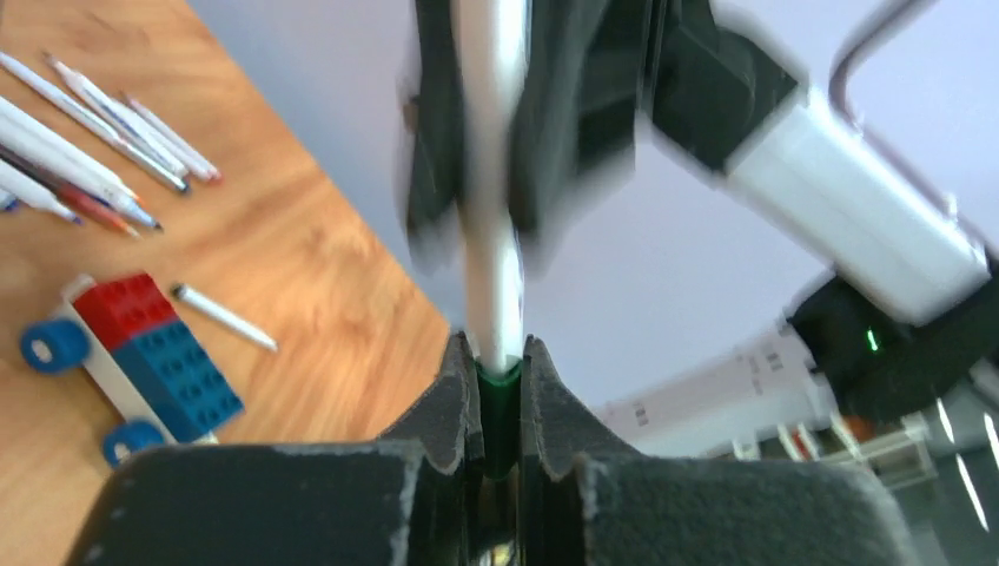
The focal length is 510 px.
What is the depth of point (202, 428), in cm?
26.5
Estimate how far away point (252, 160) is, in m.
0.490
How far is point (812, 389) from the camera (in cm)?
36.0
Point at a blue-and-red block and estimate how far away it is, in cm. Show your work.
Pixel: (126, 311)
Endpoints: (105, 283), (213, 429)
Apparent size = sqrt((213 - 105)^2 + (429 - 283)^2) = 182 px
Actual size ≈ 9.2 cm
Distance = focal length * actual size / apparent size = 510 * 9.2 / 182 = 25.8 cm
